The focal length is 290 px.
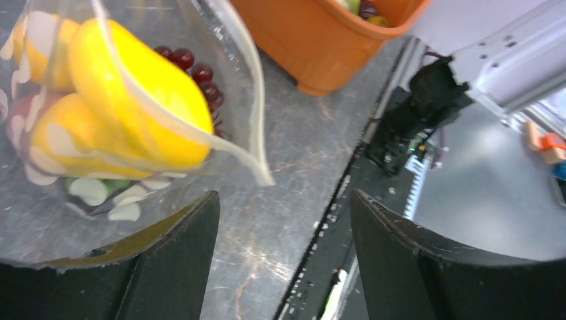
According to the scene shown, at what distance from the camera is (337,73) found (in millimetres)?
426

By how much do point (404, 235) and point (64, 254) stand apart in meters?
0.329

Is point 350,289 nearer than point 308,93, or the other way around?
point 350,289

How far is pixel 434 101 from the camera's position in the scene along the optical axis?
41.6 centimetres

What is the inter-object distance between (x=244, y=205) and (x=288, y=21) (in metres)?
0.253

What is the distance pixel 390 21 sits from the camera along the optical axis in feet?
1.685

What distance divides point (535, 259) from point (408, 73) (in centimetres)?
43.4

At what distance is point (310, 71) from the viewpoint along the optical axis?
43.4 centimetres

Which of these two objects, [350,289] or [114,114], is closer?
[114,114]

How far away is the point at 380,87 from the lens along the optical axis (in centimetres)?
56.6

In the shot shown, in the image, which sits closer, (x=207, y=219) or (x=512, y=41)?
(x=207, y=219)

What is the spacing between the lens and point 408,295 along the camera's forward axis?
78mm

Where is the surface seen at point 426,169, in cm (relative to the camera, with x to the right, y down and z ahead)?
(25.1, 1.4, 52.1)

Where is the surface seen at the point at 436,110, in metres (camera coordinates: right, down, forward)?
(0.217, -0.074, 0.420)

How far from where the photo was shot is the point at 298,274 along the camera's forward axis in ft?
1.185

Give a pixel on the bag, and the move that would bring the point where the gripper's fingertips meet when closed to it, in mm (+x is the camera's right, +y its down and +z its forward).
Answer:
(113, 113), offset (-102, -47, 22)

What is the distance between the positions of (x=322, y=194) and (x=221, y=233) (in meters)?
0.154

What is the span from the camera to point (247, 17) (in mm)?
432
